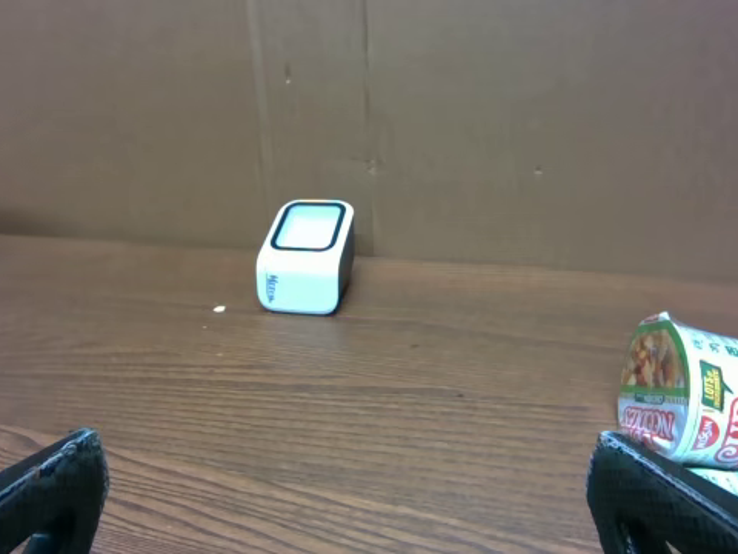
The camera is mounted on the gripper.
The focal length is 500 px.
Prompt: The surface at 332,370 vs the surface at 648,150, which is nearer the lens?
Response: the surface at 332,370

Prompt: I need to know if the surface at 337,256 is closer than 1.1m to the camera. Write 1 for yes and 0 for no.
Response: 1

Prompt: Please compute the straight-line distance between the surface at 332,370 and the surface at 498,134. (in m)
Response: about 0.318m

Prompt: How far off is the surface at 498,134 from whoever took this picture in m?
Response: about 0.554m

